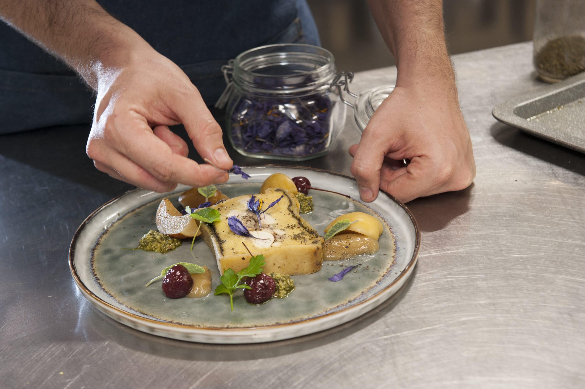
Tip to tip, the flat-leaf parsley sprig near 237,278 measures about forty-three millimetres.
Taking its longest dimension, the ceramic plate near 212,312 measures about two hundred forty-eight millimetres.
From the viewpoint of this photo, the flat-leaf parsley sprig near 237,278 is five hundred twenty-two millimetres away.
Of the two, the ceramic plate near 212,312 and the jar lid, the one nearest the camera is the ceramic plate.
